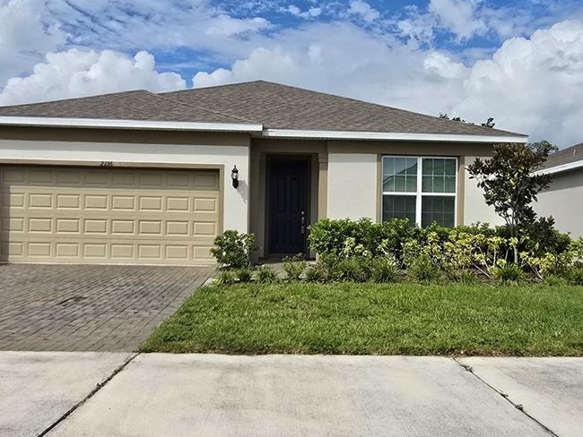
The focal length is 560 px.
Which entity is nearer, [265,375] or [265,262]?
[265,375]

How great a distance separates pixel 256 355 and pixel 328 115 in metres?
9.76

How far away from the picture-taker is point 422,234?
12129 mm

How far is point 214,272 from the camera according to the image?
39.2ft

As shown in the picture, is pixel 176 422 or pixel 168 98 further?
pixel 168 98

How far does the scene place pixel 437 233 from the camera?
12041mm

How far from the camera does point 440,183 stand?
13.6 metres

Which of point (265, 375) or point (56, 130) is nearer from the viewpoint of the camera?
point (265, 375)

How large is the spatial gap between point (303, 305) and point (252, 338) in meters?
1.75

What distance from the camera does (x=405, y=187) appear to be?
44.6 feet

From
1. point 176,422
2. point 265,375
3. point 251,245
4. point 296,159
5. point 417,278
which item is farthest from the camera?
point 296,159

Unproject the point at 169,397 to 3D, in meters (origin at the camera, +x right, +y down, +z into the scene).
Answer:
(-0.99, 1.45, 4.53)

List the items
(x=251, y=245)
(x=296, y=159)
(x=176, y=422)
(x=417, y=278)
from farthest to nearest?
(x=296, y=159) → (x=251, y=245) → (x=417, y=278) → (x=176, y=422)

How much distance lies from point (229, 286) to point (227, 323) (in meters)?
2.62

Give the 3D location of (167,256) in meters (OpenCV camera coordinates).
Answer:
(-2.88, 0.89, 13.07)

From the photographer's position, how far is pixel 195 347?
20.0 feet

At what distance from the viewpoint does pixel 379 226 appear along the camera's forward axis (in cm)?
1212

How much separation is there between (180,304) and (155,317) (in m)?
0.78

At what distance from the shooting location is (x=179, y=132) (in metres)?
13.0

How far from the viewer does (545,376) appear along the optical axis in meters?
5.24

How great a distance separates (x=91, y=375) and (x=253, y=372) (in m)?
1.46

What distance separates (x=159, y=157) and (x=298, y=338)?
7906 millimetres

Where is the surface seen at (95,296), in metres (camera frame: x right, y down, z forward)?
(-3.15, 1.27, 9.08)
